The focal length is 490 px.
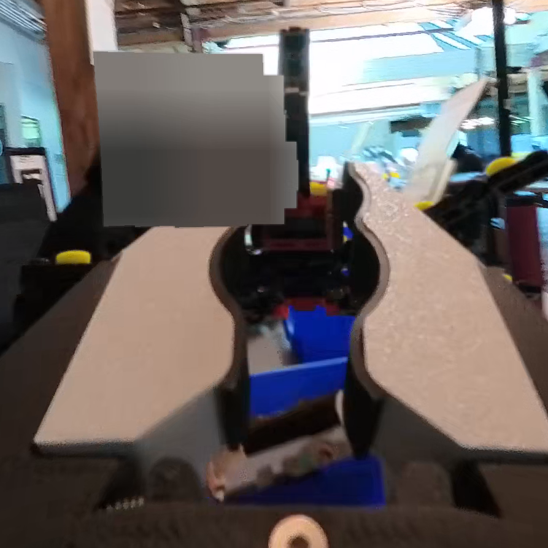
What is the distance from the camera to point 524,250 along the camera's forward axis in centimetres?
84.5

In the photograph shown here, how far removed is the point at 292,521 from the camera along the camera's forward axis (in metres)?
0.056

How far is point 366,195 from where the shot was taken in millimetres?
112

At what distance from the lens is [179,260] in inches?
3.76

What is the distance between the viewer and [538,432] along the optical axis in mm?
67

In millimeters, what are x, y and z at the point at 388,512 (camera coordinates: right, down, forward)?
(13, 25, 57)

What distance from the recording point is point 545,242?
4799mm

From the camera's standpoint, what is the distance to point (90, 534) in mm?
56

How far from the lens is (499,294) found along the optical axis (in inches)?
3.37

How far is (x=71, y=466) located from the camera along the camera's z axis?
2.62 inches
